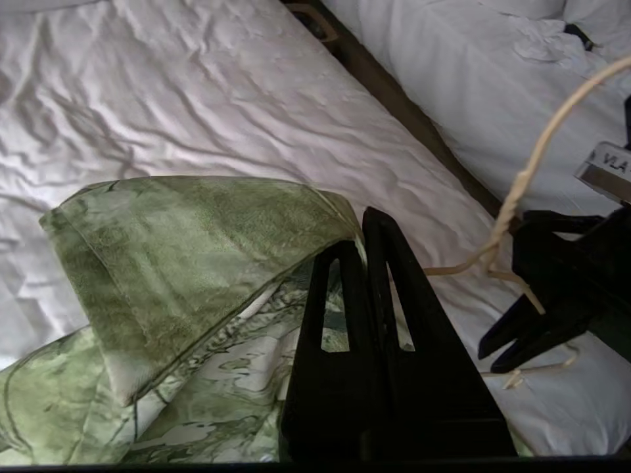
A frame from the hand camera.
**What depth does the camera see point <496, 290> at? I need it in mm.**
Its depth is about 594 mm.

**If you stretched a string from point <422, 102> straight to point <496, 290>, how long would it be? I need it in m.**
About 0.825 m apart.

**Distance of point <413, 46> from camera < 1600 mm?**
Yes

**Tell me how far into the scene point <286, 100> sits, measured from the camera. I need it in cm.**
Depth: 70.1 cm.

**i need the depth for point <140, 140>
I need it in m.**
Close to 0.586 m.

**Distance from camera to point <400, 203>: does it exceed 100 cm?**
No

